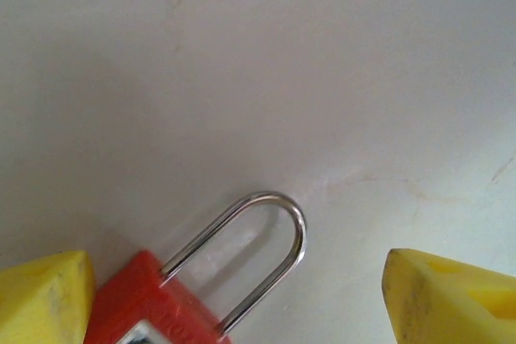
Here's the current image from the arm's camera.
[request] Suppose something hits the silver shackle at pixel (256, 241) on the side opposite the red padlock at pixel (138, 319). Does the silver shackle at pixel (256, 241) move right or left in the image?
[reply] left
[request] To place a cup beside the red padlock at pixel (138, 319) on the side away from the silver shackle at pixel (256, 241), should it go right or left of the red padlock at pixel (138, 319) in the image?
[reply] left
